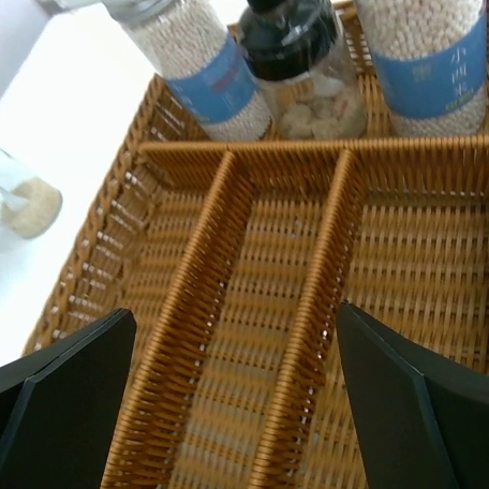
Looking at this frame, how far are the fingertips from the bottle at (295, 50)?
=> 0.165 meters.
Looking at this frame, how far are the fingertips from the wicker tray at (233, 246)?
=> 0.162 meters.
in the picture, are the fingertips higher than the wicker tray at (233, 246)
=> No.
